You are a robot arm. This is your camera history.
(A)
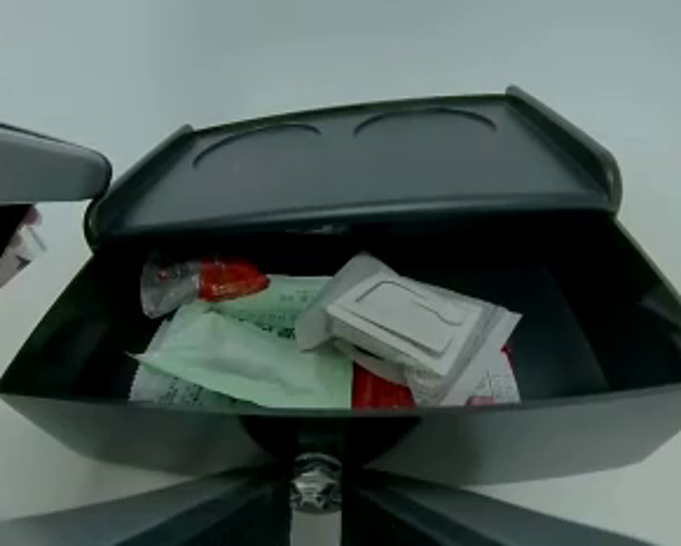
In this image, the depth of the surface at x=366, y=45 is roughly 0.392 metres.
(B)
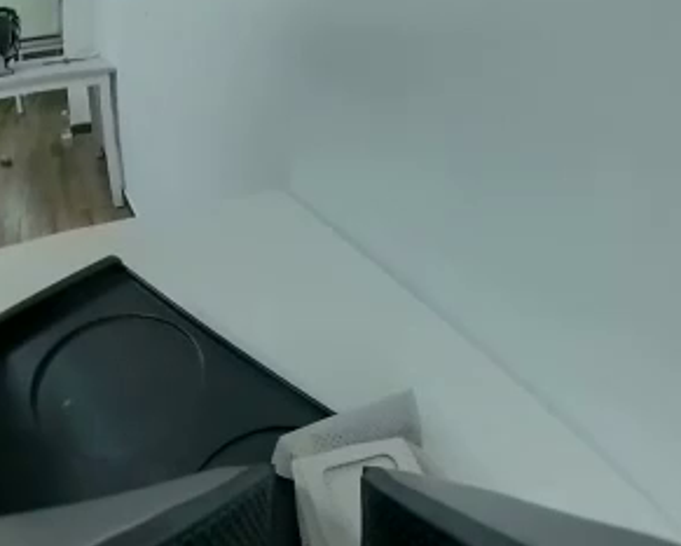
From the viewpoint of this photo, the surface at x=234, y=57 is 0.529 metres away.
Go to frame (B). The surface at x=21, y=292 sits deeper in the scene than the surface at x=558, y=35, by 0.045 metres.
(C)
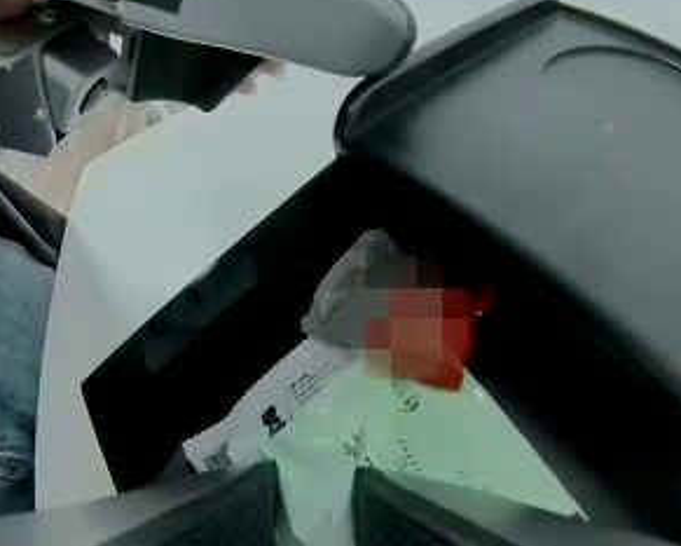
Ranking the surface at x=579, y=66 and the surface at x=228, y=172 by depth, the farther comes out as the surface at x=228, y=172.
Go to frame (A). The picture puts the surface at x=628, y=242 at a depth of 0.121 metres.
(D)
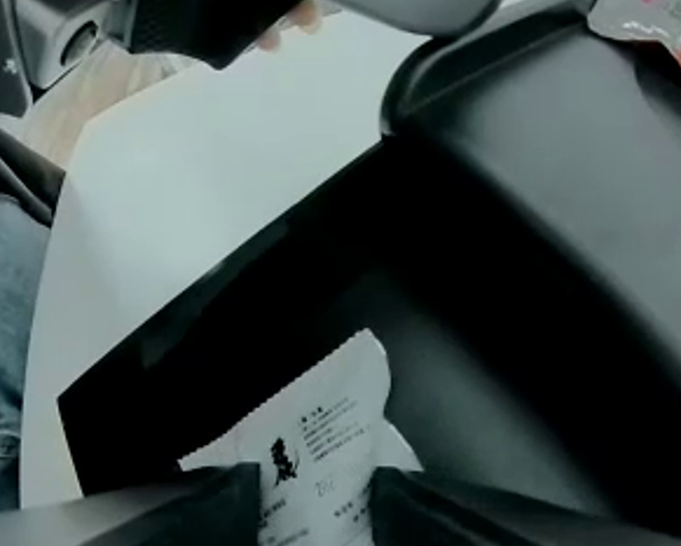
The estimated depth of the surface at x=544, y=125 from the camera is 0.074 metres.
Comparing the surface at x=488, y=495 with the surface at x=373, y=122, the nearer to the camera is the surface at x=488, y=495.
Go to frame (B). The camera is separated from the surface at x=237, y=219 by 0.404 metres.
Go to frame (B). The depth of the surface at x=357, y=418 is 0.132 metres.
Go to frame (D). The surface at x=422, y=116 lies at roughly 0.080 metres from the camera.
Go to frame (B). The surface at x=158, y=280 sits 0.298 metres from the camera.
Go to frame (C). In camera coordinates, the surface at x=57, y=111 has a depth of 0.099 metres.
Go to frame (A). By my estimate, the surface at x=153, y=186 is 0.188 metres from the camera.
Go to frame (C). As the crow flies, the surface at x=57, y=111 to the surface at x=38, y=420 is 0.184 metres.
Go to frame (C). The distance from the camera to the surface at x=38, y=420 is 0.164 metres.
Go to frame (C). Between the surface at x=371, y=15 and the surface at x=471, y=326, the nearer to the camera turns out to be the surface at x=371, y=15.
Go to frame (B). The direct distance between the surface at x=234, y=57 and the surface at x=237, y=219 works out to 0.328 metres.
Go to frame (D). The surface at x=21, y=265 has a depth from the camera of 0.179 metres.
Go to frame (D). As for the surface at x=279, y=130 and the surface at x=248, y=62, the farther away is the surface at x=248, y=62.
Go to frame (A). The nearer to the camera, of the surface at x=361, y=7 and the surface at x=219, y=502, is the surface at x=219, y=502.
